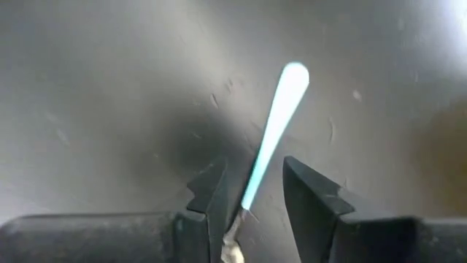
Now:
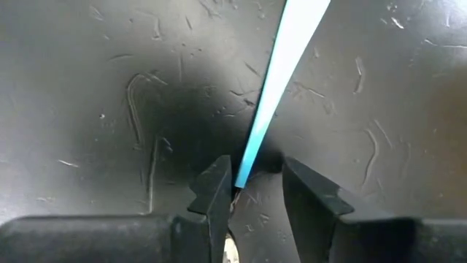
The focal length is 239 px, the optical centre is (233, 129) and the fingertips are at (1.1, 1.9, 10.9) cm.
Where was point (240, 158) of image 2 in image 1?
[247, 180]
